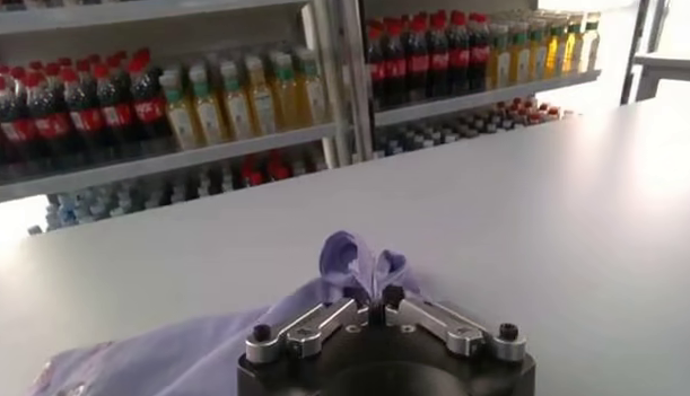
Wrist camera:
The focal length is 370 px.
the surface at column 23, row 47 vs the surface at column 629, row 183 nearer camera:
the surface at column 629, row 183
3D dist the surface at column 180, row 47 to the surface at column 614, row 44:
228.3 cm
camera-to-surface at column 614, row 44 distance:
206.7 cm
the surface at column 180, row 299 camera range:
34.3 cm
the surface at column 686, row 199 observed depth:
40.0 cm
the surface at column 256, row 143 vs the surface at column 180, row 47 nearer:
the surface at column 256, row 143
